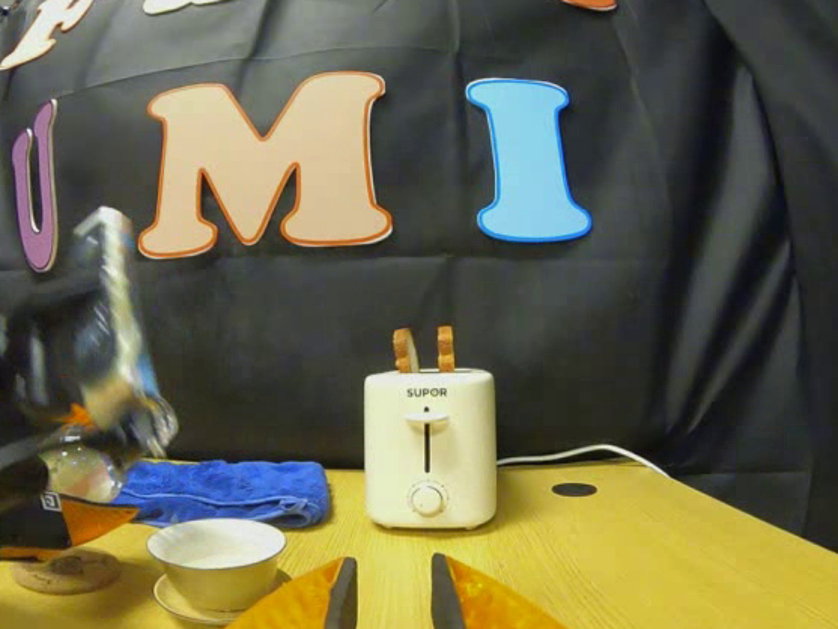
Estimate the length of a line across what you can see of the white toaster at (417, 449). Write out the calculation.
Real size: about 12.7 cm
Edge pixels: (364, 449), (495, 449)
Size in the image = 495 - 364 = 131 px
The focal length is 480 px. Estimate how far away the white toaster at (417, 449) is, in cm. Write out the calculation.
Depth = focal length * real size / size in the image = 480 * 12.7 / 131 = 46.5 cm
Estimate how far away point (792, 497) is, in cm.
54.2
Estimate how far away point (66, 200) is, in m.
0.65
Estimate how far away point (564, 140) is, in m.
0.65
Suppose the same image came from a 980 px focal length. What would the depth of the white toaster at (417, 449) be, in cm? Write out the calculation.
Depth = focal length * real size / size in the image = 980 * 12.7 / 131 = 95.0 cm
